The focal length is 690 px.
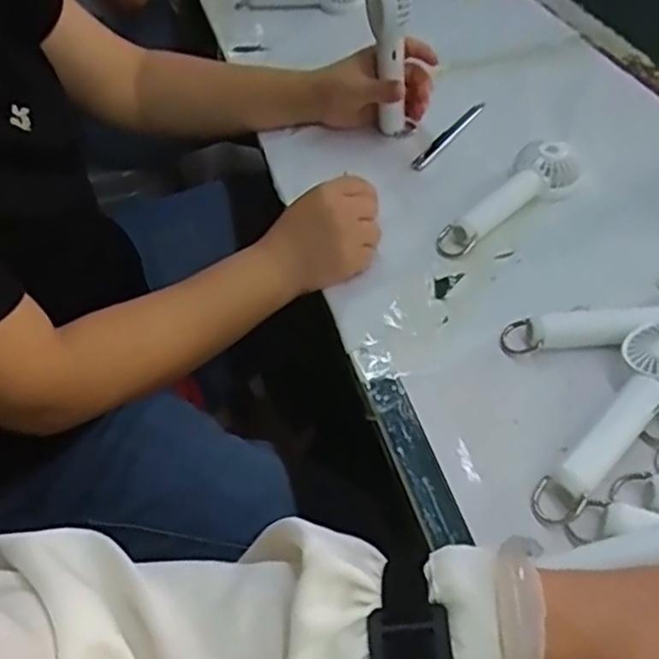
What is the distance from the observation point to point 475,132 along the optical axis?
2.205 feet

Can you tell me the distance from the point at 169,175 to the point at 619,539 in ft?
3.239

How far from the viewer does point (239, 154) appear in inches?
48.50

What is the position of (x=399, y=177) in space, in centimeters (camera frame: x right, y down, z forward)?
(6.4, -14.0, 63.0)

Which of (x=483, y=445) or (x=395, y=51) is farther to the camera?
(x=395, y=51)

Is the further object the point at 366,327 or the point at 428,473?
the point at 366,327

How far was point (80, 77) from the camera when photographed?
0.675 meters

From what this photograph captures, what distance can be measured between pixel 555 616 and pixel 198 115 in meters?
0.559

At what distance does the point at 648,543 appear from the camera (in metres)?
0.346

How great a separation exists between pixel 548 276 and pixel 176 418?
36.4cm

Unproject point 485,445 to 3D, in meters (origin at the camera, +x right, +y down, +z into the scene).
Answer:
(0.101, 0.075, 0.445)

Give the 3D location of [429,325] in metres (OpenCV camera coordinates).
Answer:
(0.074, -0.003, 0.509)

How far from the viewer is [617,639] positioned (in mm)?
276

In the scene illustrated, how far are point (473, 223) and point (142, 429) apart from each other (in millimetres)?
345

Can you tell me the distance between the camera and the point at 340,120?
2.236 ft

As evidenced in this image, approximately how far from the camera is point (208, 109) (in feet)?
2.197

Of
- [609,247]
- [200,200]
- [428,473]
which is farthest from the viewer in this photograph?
[200,200]

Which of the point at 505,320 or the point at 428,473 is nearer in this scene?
the point at 428,473

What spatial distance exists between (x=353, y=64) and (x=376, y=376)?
32.0cm

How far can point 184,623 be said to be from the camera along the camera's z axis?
303mm

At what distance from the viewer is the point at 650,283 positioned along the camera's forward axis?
53.9 cm

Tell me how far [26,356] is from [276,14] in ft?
2.174

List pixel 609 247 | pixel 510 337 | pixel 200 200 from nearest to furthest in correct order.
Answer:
1. pixel 510 337
2. pixel 609 247
3. pixel 200 200
